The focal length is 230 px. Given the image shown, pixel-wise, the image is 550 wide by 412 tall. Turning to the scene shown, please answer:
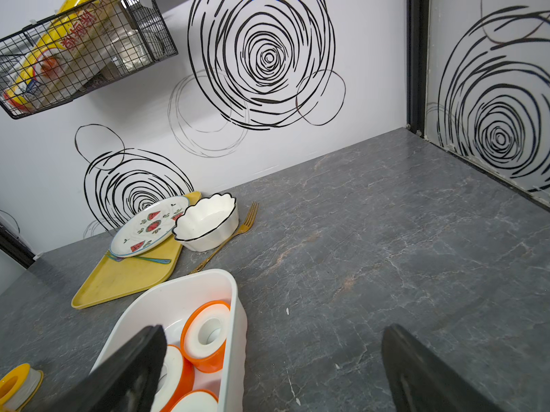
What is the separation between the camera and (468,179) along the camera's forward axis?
14.43 inches

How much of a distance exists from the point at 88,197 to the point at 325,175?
2.199 feet

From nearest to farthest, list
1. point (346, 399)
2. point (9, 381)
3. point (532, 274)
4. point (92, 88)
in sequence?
point (346, 399)
point (532, 274)
point (9, 381)
point (92, 88)

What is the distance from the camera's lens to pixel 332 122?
590mm

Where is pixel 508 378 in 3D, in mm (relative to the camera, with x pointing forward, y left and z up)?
(189, -189, -130)

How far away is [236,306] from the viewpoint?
0.25 m

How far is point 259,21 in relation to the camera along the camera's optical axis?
1.607 ft

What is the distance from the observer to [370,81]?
21.74 inches

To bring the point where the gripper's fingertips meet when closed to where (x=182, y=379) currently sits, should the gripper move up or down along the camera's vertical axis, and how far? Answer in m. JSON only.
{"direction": "down", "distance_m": 0.124}

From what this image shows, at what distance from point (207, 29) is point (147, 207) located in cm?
44.9

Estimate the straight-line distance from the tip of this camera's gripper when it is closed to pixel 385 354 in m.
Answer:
0.05

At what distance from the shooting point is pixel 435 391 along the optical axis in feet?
0.22

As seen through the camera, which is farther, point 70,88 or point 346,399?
point 70,88

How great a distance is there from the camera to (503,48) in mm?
346

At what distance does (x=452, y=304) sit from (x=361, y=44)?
514mm

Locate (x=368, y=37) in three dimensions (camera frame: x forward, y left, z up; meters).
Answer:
(0.512, -0.207, 0.349)

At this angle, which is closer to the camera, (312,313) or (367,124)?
(312,313)

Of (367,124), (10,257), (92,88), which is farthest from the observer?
(10,257)

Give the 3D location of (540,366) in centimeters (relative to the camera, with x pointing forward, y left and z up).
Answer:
(18.9, -21.4, -12.0)

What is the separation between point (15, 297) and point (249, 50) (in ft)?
2.61

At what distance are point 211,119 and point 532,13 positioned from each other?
565 millimetres

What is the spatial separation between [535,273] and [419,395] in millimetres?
274

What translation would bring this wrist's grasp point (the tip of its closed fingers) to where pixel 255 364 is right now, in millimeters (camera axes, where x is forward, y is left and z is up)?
(164, 22, -116)

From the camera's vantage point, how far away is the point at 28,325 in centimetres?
45.5

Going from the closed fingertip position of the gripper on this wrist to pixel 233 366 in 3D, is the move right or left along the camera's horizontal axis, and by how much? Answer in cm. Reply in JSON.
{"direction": "left", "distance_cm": 3.8}

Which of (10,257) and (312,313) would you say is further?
(10,257)

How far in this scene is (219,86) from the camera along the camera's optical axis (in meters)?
0.55
